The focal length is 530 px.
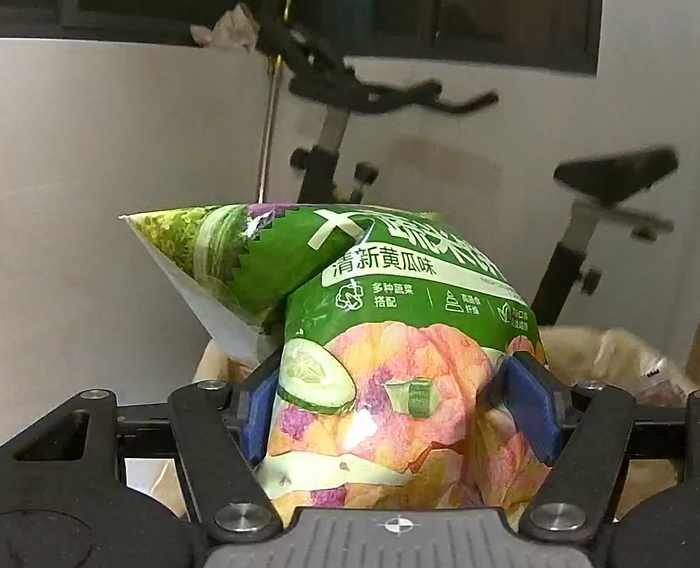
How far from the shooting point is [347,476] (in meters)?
0.113

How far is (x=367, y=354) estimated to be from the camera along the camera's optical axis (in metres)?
0.125

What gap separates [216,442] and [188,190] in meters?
1.316

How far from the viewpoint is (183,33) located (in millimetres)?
1261

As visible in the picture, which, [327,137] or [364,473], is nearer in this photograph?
[364,473]

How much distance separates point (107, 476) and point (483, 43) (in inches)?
54.59

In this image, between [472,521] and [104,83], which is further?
[104,83]

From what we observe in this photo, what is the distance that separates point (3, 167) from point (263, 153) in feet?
2.581

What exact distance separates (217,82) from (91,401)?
137.1cm

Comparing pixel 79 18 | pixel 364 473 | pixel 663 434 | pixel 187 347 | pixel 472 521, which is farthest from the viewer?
pixel 187 347

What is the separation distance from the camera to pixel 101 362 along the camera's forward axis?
3.842 ft

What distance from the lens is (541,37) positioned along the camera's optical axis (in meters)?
1.133

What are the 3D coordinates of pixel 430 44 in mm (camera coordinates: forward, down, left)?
(1336, -647, -211)

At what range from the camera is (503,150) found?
3.882 ft

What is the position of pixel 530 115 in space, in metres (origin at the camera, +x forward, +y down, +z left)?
(1.129, -0.383, -0.410)

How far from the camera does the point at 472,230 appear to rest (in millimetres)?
1274

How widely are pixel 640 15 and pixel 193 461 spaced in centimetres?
123.0

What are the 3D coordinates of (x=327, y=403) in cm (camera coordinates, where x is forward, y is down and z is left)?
(12.0, 2.7, 0.5)

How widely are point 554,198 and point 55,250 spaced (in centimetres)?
110.6

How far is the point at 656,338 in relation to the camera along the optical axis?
3.466 ft

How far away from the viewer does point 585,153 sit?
1.076 metres

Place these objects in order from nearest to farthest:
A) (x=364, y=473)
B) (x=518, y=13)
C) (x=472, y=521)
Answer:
(x=472, y=521), (x=364, y=473), (x=518, y=13)

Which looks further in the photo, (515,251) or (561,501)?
(515,251)
